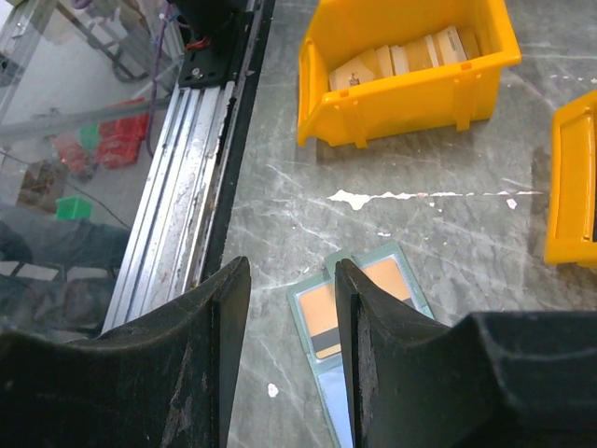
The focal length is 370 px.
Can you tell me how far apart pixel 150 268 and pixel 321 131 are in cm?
22.6

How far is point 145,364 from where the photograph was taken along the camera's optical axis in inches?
2.39

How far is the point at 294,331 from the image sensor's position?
310 millimetres

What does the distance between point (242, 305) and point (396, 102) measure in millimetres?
218

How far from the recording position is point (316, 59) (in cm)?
36.0

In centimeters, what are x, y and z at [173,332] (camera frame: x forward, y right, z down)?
(7.6, -2.7, 2.3)

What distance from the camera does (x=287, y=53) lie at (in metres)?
0.432

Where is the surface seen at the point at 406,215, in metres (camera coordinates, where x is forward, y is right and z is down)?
(0.314, 0.086, -0.005)

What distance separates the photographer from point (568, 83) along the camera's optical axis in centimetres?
30.8

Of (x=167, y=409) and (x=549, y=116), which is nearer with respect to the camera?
(x=167, y=409)

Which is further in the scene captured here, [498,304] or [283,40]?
[283,40]

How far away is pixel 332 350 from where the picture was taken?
286mm

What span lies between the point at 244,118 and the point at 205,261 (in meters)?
0.170

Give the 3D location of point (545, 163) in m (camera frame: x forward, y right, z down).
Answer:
(0.291, 0.192, -0.046)

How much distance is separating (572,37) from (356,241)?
10.34 inches

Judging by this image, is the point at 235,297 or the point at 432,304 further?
the point at 432,304

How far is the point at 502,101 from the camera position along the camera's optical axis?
1.054ft

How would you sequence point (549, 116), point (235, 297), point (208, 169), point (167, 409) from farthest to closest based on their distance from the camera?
point (208, 169) > point (549, 116) > point (235, 297) > point (167, 409)

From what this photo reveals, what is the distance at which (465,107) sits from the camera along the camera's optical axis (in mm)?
292

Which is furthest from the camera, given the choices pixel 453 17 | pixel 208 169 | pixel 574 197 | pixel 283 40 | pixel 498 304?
pixel 283 40

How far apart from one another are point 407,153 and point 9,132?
2.607 ft

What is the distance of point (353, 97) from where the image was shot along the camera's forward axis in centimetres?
27.8

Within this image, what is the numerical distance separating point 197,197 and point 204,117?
106 mm
